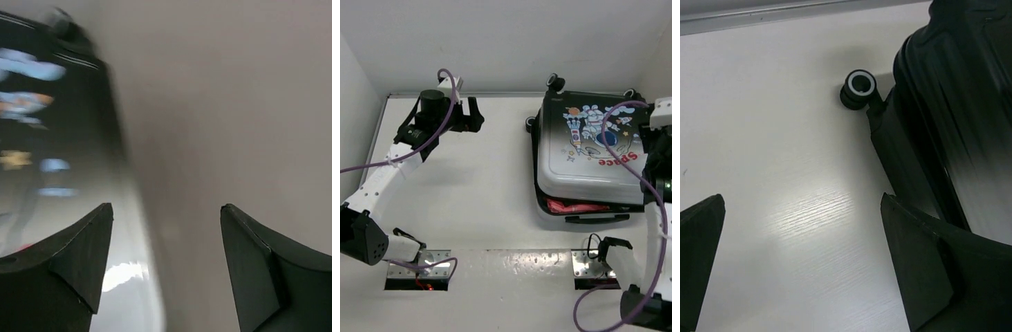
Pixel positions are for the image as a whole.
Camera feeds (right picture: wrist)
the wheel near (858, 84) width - 0.07 m
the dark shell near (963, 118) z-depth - 0.30 m
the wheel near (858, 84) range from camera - 0.46 m
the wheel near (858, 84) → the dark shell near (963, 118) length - 0.21 m
